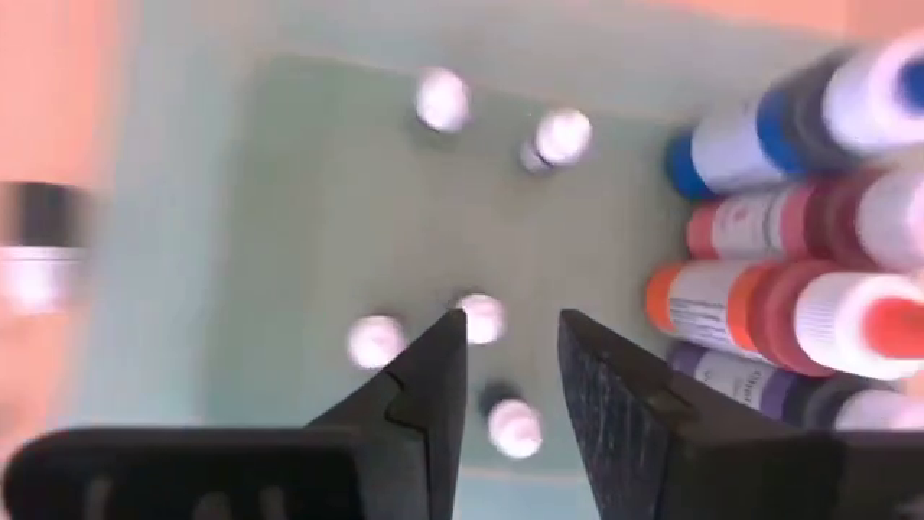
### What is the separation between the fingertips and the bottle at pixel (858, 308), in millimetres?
92 mm

